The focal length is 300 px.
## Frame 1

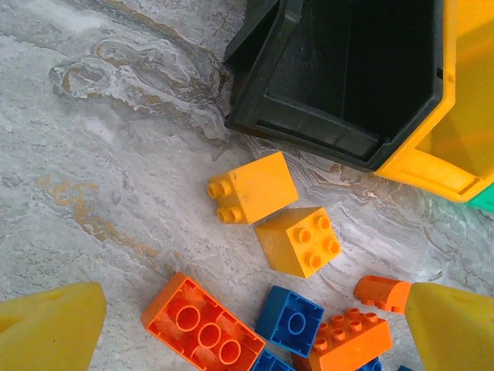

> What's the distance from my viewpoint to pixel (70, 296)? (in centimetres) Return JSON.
{"estimate_cm": 7.9}
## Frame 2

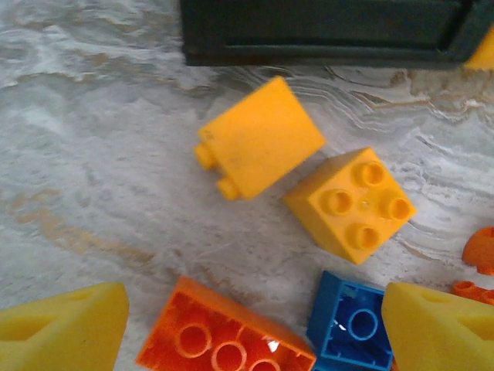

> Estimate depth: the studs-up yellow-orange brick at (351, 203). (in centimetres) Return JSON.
{"estimate_cm": 10.6}
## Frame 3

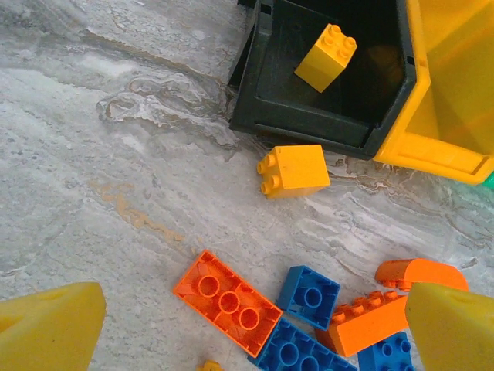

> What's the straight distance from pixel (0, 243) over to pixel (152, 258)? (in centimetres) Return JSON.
{"estimate_cm": 8.5}
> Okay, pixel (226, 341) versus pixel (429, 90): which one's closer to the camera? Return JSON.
{"estimate": "pixel (226, 341)"}
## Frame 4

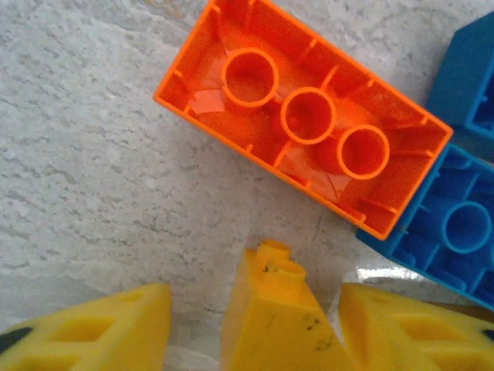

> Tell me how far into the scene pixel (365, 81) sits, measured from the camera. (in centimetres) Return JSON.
{"estimate_cm": 7.1}
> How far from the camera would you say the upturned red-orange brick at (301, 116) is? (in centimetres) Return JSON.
{"estimate_cm": 8.6}
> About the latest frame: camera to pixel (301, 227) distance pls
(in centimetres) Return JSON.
{"estimate_cm": 9.5}
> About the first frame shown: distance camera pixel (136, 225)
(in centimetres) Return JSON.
{"estimate_cm": 17.0}
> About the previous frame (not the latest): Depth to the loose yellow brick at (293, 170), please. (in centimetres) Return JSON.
{"estimate_cm": 21.4}
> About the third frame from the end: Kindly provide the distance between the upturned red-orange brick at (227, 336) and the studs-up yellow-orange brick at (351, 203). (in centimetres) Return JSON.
{"estimate_cm": 7.2}
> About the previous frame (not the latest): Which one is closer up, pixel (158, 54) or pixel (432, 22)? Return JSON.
{"estimate": "pixel (158, 54)"}
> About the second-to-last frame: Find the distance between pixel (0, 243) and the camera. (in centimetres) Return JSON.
{"estimate_cm": 17.3}
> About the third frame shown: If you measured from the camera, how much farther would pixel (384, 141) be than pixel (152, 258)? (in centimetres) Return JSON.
{"estimate_cm": 3.9}
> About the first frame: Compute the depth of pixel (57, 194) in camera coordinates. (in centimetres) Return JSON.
{"estimate_cm": 15.3}
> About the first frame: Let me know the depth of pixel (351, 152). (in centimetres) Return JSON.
{"estimate_cm": 20.8}
